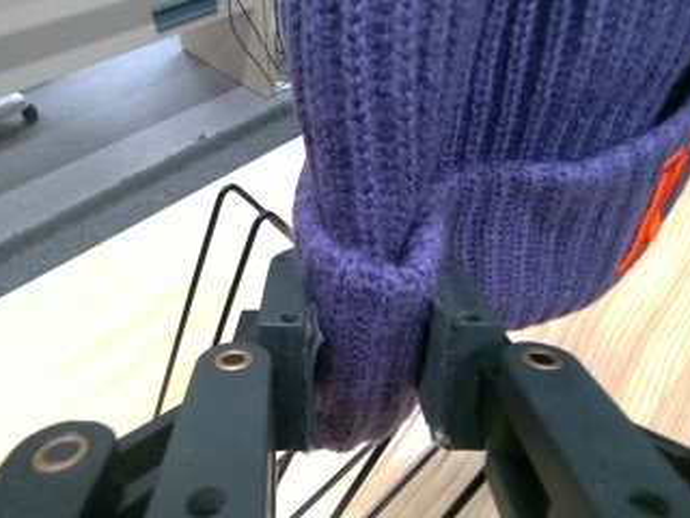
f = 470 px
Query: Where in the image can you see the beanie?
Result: x=501, y=130
